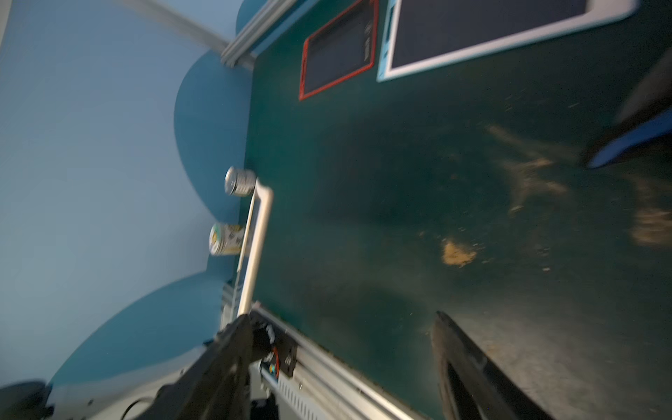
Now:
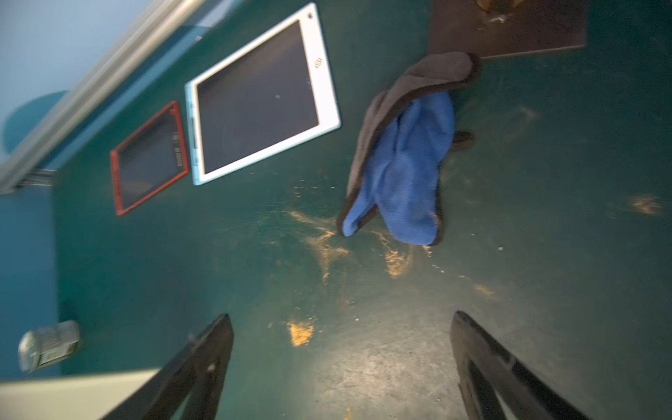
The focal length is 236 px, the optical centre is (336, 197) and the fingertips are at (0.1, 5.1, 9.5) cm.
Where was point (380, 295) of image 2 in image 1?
[601, 257]
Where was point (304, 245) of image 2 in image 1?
[495, 167]
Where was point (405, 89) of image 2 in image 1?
out of view
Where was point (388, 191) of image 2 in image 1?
out of view
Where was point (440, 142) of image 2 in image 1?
out of view
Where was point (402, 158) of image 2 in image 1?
out of view
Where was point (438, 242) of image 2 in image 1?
out of view
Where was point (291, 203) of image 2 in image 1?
[493, 116]
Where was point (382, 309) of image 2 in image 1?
[595, 272]
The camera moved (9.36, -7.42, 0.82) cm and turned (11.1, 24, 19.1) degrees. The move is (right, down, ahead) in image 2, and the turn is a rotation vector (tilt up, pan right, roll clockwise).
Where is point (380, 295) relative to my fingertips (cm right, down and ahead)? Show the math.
Match in image 1: (601, 257)
Lens distortion: small
With the camera's turn undone = (601, 257) rotated by (-11.1, -24, -19.1) degrees = (457, 228)
Parallax in x = 457 − 380 = 77 px
Pixels from centre = 457 − 336 = 121 px
Depth = (focal length × move right − pixels from centre × move ahead) / parallax = (236 × 9.36 − 121 × 0.82) / 77 = (2208.96 − 99.22) / 77 = 2109.74 / 77 = 27.4 cm
Right of the camera ≈ 5.2 cm
Down from the camera ≈ 10.7 cm
Offset = (right, down, depth) − fingertips = (5.2, 10.7, 27.4) − (0.1, 5.1, 9.5) = (5.1, 5.6, 17.9) cm
Between the fingers? no
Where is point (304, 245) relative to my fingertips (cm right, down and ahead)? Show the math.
Match in image 1: (495, 167)
Lens distortion: small
With the camera's turn undone = (495, 167) rotated by (-11.1, -24, -19.1) degrees = (369, 187)
Parallax in x = 369 − 304 = 65 px
Pixels from centre = 369 − 336 = 33 px
Depth = (focal length × move right − pixels from centre × move ahead) / parallax = (236 × 9.36 − 33 × 0.82) / 65 = (2208.96 − 27.06) / 65 = 2181.9 / 65 = 33.6 cm
Right of the camera ≈ -4.5 cm
Down from the camera ≈ 6.3 cm
Offset = (right, down, depth) − fingertips = (-4.5, 6.3, 33.6) − (0.1, 5.1, 9.5) = (-4.6, 1.2, 24.1) cm
Between the fingers? no
